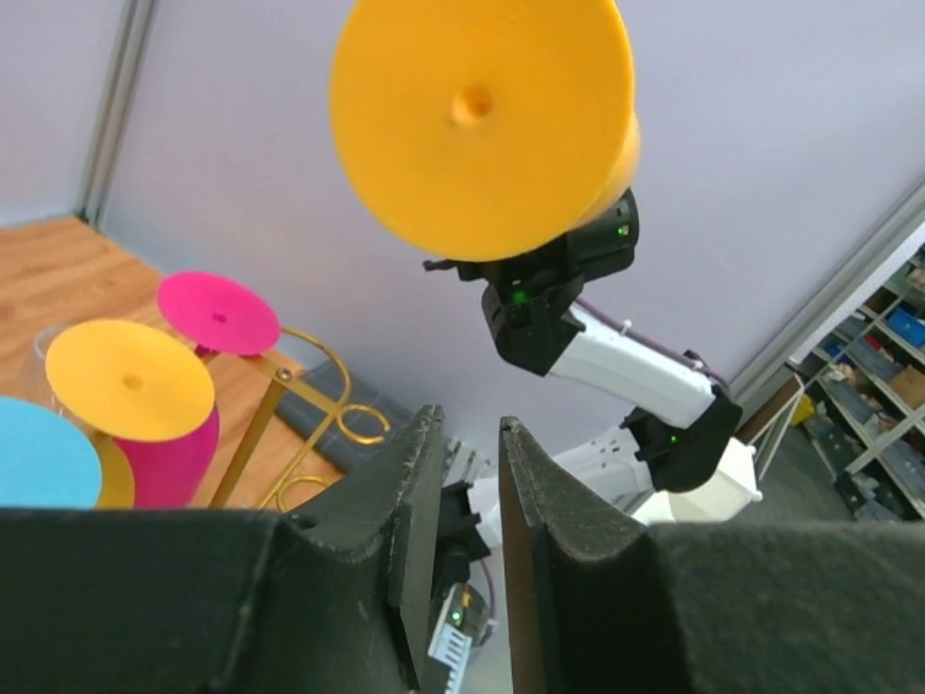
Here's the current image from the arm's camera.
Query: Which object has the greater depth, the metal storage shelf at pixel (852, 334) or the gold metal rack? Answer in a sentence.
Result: In this photo, of the metal storage shelf at pixel (852, 334) and the gold metal rack, the more distant one is the metal storage shelf.
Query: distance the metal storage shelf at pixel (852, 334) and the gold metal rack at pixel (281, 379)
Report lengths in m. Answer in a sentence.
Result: The distance from the metal storage shelf at pixel (852, 334) to the gold metal rack at pixel (281, 379) is 6.670 m.
